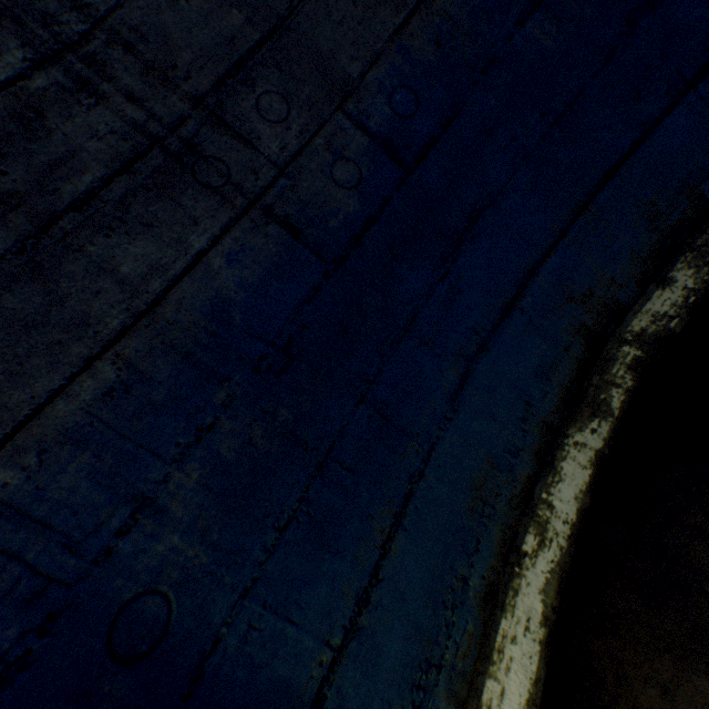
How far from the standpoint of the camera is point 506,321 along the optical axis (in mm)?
1407

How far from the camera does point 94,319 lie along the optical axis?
3.13 ft

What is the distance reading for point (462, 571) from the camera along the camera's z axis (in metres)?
1.18

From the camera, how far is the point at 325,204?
1.25 metres

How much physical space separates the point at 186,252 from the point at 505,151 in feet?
4.07

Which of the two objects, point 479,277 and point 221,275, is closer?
point 221,275

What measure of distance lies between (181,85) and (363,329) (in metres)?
0.99

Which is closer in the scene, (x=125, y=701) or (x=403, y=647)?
(x=125, y=701)

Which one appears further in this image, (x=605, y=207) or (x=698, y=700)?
(x=605, y=207)

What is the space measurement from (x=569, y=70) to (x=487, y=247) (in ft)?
2.38

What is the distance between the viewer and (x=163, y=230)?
1.07 meters

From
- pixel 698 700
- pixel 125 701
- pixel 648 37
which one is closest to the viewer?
pixel 125 701

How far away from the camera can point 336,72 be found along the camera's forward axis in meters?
1.28

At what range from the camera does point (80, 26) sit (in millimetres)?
1071

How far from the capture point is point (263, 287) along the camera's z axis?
3.75 feet

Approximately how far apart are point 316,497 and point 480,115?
4.92 ft

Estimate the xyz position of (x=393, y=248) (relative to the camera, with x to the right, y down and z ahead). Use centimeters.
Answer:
(14, -39, 131)

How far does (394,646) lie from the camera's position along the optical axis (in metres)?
1.02

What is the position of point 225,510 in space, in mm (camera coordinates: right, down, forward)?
(-345, 416, 948)

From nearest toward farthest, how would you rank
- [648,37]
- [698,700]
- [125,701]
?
[125,701], [698,700], [648,37]

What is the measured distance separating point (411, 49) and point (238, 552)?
1.76 meters

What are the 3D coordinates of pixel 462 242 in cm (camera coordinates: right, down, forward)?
(42, -44, 138)

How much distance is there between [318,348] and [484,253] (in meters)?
0.77
